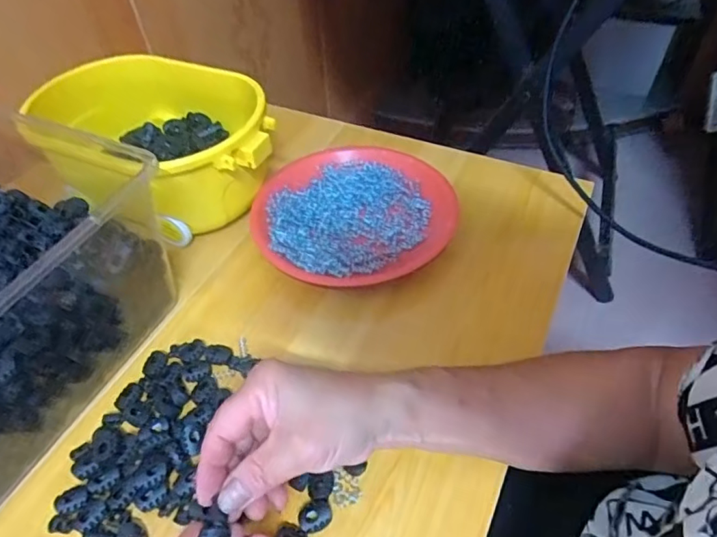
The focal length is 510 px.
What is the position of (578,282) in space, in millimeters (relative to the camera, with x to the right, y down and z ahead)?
(433, 27, 1003)

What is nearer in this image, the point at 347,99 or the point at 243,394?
the point at 243,394

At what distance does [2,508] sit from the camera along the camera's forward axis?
13.42 inches

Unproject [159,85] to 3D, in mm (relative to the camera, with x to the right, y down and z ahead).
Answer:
(-219, -201, 560)

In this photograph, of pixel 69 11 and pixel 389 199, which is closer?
pixel 389 199

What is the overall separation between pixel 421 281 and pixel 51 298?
11.69 inches

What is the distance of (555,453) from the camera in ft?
1.064

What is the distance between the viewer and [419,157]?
54.8 cm

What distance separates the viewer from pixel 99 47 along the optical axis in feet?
2.078

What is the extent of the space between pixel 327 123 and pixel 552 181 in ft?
0.920

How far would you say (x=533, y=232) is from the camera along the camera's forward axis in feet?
1.645

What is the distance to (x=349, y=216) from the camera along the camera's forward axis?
50.6cm

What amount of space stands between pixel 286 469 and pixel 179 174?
0.276 m

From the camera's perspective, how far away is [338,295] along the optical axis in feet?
1.516

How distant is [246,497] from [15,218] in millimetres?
335

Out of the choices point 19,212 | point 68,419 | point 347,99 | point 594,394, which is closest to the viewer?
point 594,394

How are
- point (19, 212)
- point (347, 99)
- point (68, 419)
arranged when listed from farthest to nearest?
point (347, 99) > point (19, 212) > point (68, 419)

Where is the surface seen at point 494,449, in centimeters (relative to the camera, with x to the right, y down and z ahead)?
(8.6, 11.5, 32.4)

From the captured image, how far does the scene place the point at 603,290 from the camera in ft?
3.285

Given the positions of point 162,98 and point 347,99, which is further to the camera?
point 347,99

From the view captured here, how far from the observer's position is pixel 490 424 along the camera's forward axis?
317mm

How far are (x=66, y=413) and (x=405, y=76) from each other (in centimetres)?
90.4

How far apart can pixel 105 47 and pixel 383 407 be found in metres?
0.599
